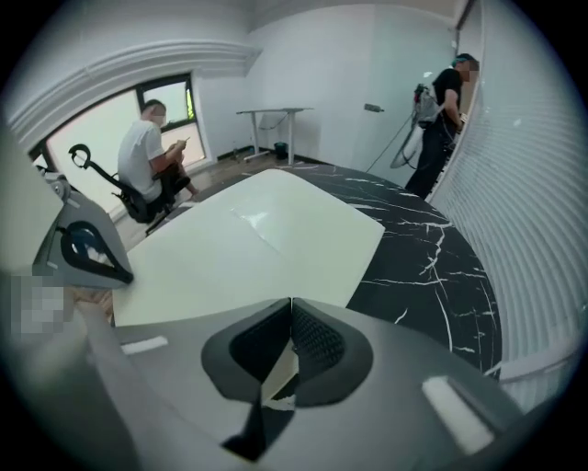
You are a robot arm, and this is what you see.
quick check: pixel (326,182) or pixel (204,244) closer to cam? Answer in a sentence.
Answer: Between pixel (326,182) and pixel (204,244), the one closer to the camera is pixel (204,244).
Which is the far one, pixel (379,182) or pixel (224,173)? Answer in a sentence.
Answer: Of pixel (379,182) and pixel (224,173), the one with the larger depth is pixel (224,173).
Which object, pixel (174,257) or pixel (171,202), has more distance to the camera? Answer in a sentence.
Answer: Depth comparison of pixel (174,257) and pixel (171,202): the farther is pixel (171,202).
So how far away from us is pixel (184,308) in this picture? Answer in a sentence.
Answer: Measured from the camera, pixel (184,308) is 5.1 inches away.
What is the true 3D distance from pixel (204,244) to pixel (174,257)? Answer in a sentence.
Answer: In the real scene, pixel (204,244) and pixel (174,257) are separated by 1.9 inches, point to point.
